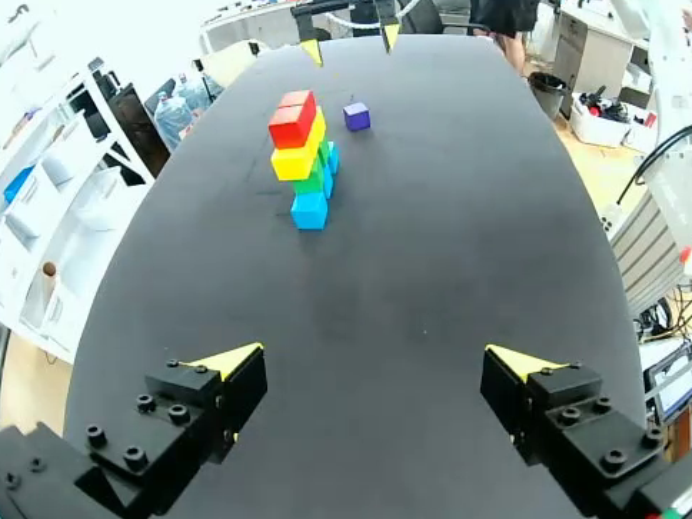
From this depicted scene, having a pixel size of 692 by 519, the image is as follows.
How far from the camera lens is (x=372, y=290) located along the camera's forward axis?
0.280m

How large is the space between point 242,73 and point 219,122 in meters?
0.278

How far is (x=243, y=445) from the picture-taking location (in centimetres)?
22.1

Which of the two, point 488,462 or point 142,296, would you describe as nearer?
point 488,462

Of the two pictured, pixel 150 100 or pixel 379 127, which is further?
pixel 150 100

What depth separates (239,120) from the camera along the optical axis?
1.663 feet

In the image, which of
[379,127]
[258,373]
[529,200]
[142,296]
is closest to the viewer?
[258,373]

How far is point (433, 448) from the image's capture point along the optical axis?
0.196 metres

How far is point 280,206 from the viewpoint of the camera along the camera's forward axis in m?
0.360

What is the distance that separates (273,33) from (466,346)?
346.4 cm

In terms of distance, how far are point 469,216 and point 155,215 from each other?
449mm

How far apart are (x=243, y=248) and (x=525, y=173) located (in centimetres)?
36.0

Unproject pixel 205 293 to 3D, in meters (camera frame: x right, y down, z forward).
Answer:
(-0.159, 0.040, 0.312)

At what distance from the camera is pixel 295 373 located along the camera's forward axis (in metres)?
0.251

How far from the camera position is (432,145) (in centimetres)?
37.7

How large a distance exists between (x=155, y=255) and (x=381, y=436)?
0.358 meters

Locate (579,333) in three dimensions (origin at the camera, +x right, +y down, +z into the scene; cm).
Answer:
(21.5, 7.4, 21.2)

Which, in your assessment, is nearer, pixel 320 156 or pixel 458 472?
pixel 458 472

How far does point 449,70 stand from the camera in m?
0.501

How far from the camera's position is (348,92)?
1.622ft

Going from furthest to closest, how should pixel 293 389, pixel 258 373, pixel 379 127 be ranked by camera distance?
1. pixel 379 127
2. pixel 293 389
3. pixel 258 373

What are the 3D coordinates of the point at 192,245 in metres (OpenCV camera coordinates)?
(-0.200, -0.016, 0.355)

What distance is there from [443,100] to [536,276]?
34.1 cm
